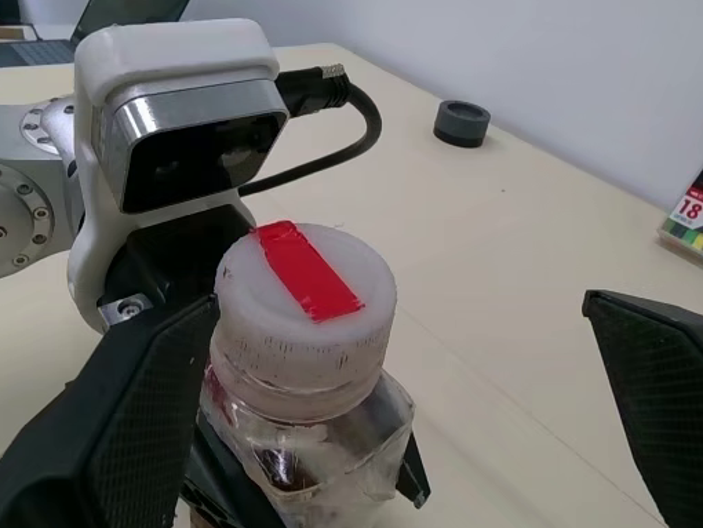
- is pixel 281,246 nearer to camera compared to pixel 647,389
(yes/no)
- no
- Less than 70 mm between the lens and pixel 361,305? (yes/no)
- no
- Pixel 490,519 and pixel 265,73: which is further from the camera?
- pixel 490,519
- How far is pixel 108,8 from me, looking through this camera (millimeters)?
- 1051 mm
